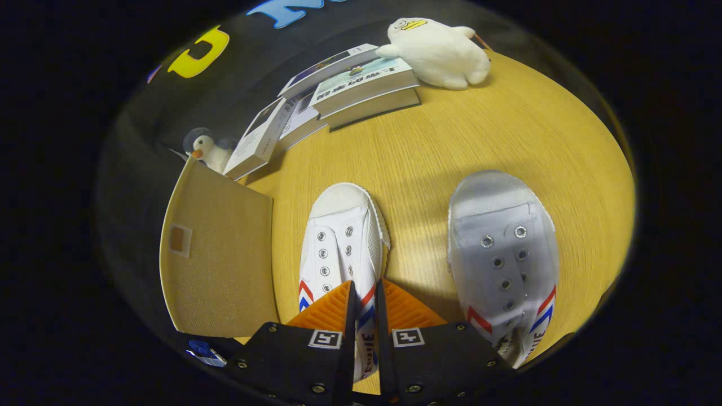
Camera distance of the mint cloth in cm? Not in this picture
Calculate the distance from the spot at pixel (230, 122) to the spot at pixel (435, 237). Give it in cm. 93.6
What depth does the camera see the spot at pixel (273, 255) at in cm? 26.0
